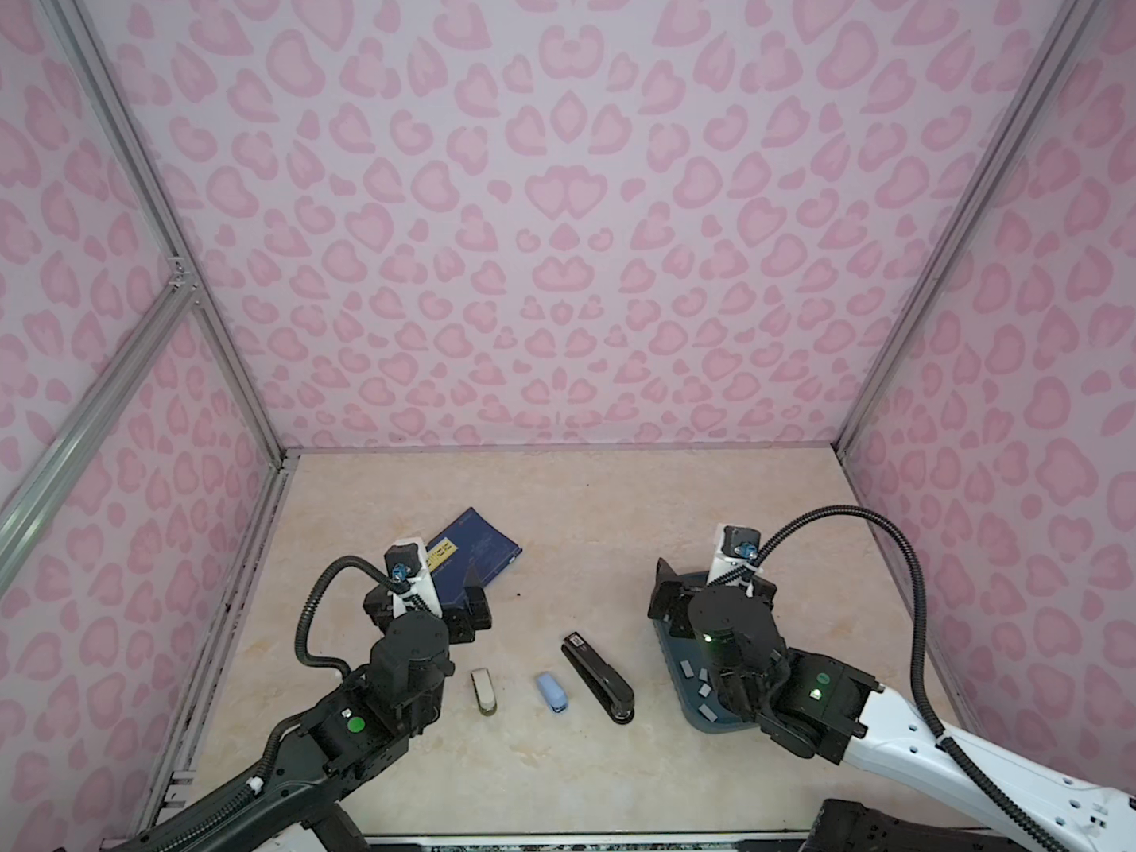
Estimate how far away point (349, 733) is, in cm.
54.4
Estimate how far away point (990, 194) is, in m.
0.845
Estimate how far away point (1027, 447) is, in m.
0.830
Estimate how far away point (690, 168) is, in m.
0.867
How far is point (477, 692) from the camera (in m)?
0.874
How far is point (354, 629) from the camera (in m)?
0.980
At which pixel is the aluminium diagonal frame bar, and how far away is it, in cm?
(60, 468), 67.3 cm
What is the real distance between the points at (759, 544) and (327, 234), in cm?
78.6
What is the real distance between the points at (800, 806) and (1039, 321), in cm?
72.4
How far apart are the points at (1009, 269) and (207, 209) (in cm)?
117.7
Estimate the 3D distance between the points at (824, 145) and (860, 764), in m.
0.809
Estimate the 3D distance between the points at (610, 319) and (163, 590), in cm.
85.6
